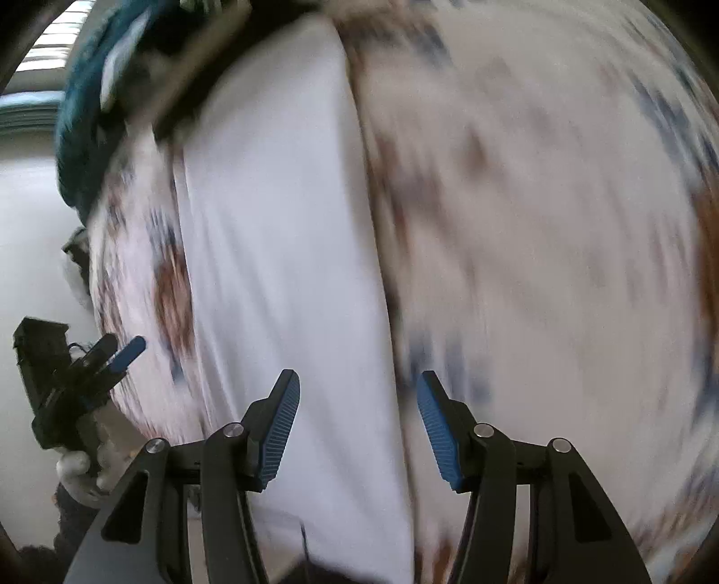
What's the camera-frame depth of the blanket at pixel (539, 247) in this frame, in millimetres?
109 mm
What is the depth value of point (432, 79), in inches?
4.4 in
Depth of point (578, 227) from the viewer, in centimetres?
9.8 cm
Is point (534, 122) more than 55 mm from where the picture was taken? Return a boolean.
True
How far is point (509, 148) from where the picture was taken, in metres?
0.105 m
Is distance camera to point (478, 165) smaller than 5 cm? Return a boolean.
False
